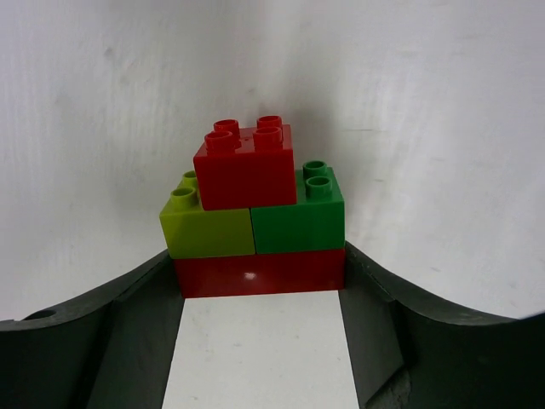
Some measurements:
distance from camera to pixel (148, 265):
11.5 centimeters
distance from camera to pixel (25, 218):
18.0 centimeters
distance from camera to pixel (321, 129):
15.5 centimeters
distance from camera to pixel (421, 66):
14.3 centimeters
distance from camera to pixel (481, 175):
16.0 centimeters
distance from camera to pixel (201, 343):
20.9 centimeters
